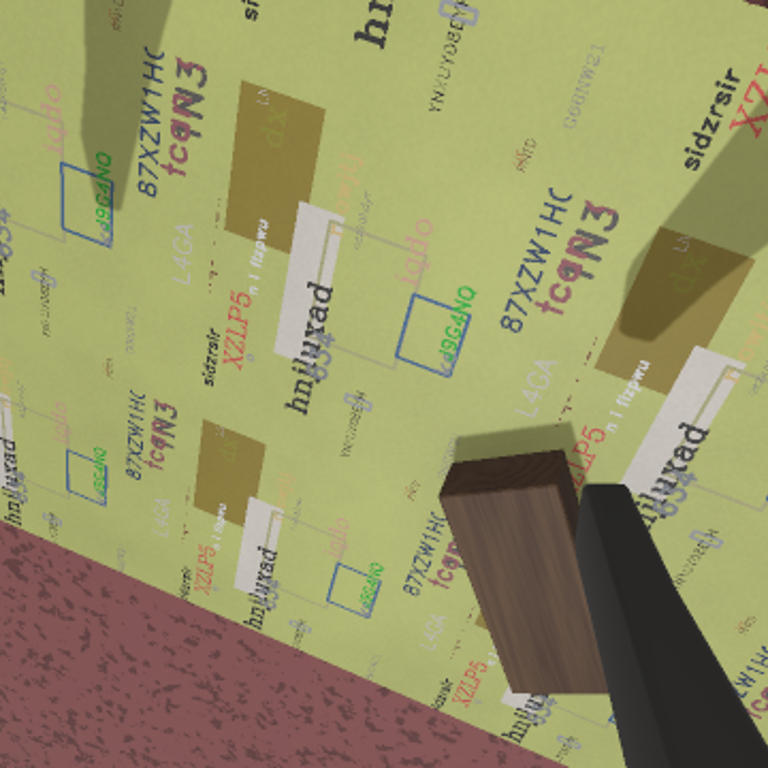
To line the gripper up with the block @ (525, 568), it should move 4.2 cm to the right and 2.9 cm down.
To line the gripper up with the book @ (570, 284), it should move 4.6 cm to the right and 1.9 cm up.
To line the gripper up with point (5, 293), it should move 6.0 cm to the left and 0.6 cm up.
